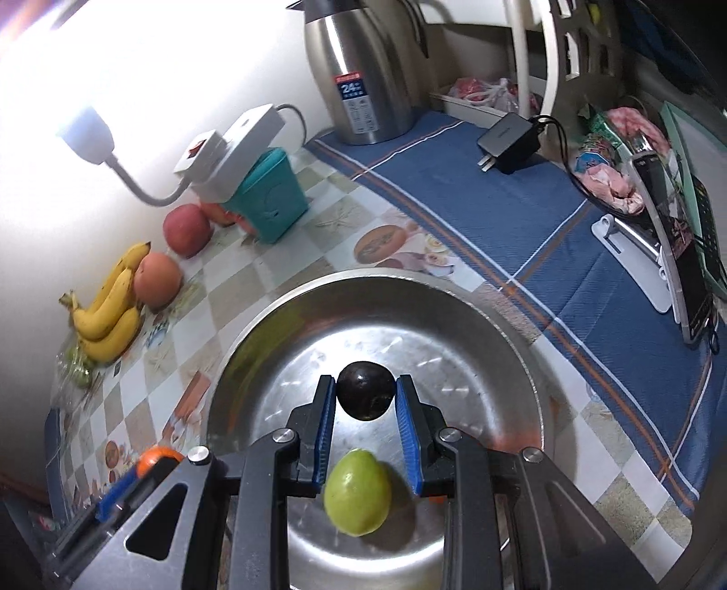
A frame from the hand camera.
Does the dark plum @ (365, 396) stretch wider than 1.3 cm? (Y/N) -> Y
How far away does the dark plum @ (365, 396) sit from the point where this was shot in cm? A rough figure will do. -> approximately 11 cm
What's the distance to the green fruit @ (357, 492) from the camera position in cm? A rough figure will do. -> approximately 13 cm
